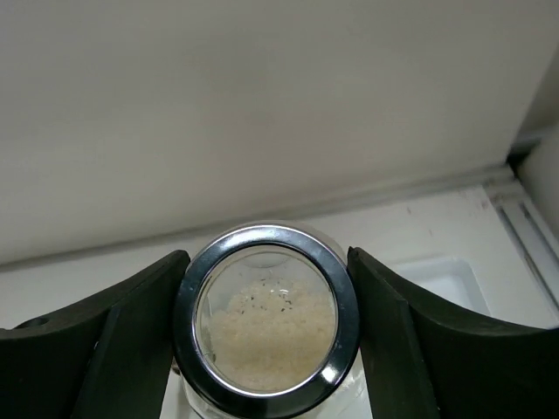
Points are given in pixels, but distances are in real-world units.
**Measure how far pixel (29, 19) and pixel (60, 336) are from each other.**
0.357 m

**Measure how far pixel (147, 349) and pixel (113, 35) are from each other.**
0.320 m

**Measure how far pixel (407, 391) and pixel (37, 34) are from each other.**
0.400 m

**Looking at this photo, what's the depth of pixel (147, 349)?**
0.103 m

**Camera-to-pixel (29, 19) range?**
0.303 m

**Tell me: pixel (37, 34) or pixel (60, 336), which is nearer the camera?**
pixel (60, 336)

